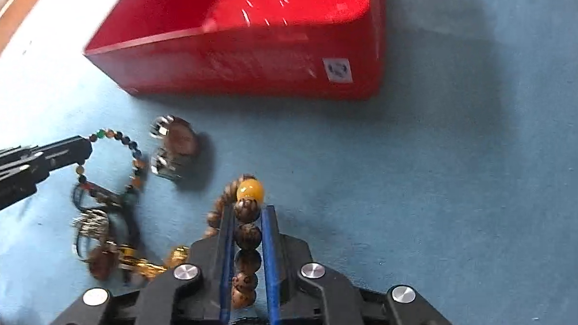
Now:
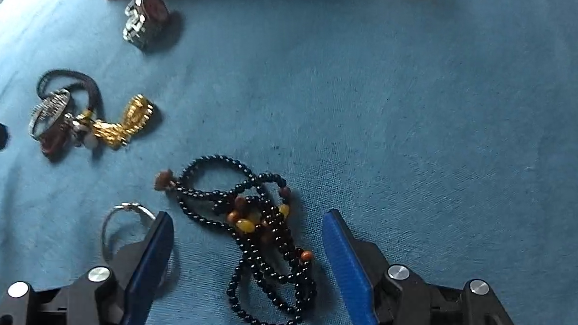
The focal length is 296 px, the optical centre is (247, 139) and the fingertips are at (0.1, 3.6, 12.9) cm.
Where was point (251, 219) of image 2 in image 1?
out of view
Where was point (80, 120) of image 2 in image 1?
[123, 256]
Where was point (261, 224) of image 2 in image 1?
out of view
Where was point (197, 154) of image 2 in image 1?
[240, 313]
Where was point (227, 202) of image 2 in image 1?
out of view
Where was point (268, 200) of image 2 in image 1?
out of view
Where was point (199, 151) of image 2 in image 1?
[241, 311]
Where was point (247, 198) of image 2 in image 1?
out of view
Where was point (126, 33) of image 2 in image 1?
[155, 165]
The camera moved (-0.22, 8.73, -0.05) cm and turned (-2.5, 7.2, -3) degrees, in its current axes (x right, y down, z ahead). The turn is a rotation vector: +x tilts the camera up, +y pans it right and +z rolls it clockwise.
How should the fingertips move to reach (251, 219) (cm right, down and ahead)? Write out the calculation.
Same point in image 1: out of view, so can't triangulate
Depth by eye ~ 12.5 cm
Right of the camera = (x - centre x) * depth / focal length = (251 - 247) * 12.5 / 296 = 0.2 cm
Down from the camera = (y - centre y) * depth / focal length = (219 - 139) * 12.5 / 296 = 3.4 cm
Offset = (right, down, depth) - fingertips = (0.2, 3.4, 12.5) - (0.1, 3.6, 12.9) = (0.1, -0.2, -0.4) cm
Would the fingertips close on that exact spot? yes
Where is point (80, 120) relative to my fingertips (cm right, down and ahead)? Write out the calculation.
Same point in image 1: (123, 256)
Lens distortion: too large to triangulate
Depth by eye ~ 18.2 cm
Right of the camera ~ -11.6 cm
Down from the camera ~ -1.4 cm
Offset = (right, down, depth) - fingertips = (-11.6, -1.4, 18.2) - (0.1, 3.6, 12.9) = (-11.7, -5.0, 5.3) cm
Would the fingertips close on that exact spot? no
